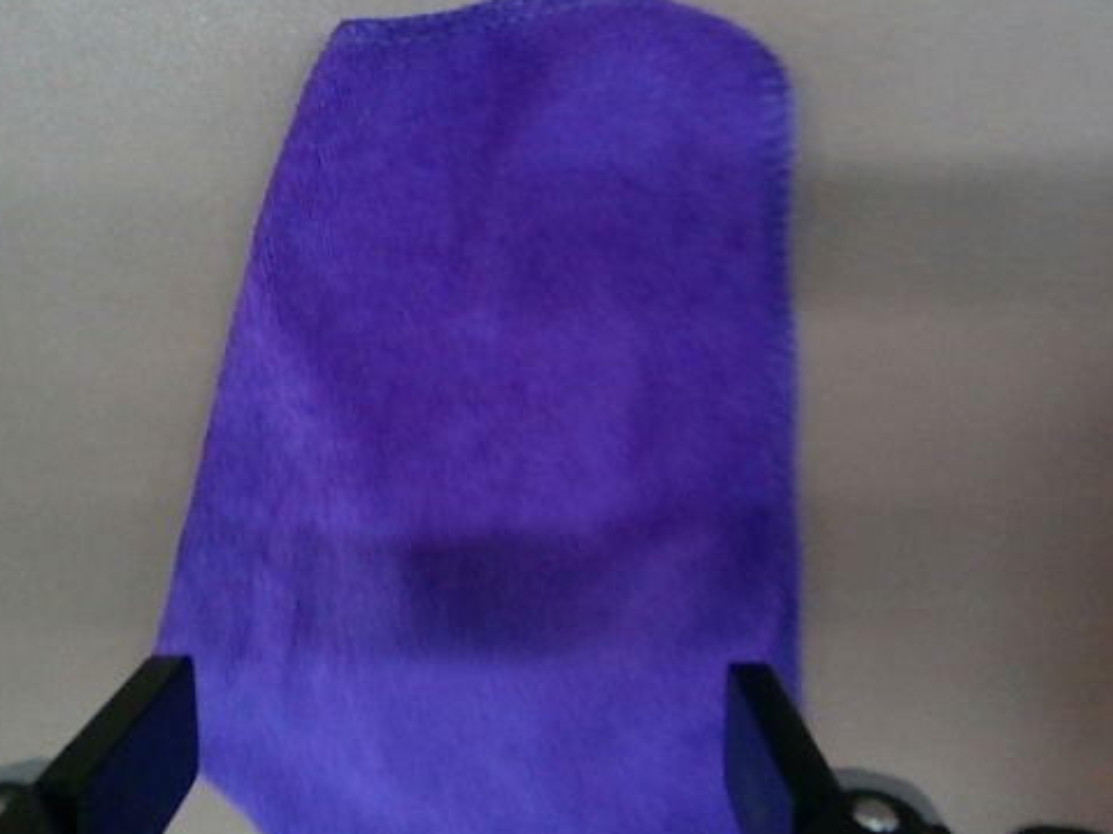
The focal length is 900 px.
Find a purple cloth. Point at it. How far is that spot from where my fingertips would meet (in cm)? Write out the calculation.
Where the fingertips would meet: pixel (469, 679), depth ≈ 16.4 cm
Purple cloth: pixel (489, 540), depth ≈ 21.7 cm
Forward = object depth - fingertip depth = 21.7 - 16.4 = 5.3 cm
Right of the fingertips ≈ 0.1 cm
Down from the fingertips ≈ -1.4 cm
Straight-line distance = √(forward² + right² + down²) = √(5.3² + 0.1² + (-1.4)²) = 5.5 cm
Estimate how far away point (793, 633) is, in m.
0.23
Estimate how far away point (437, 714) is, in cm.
23.2
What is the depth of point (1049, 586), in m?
0.23
